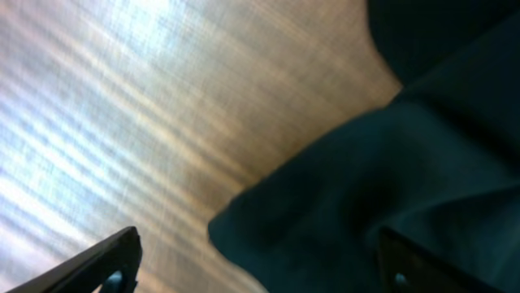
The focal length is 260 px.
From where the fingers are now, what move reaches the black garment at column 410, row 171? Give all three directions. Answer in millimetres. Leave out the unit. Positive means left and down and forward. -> -69, -10, 32
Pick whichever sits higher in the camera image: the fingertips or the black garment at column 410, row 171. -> the black garment at column 410, row 171
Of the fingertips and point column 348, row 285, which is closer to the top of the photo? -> the fingertips
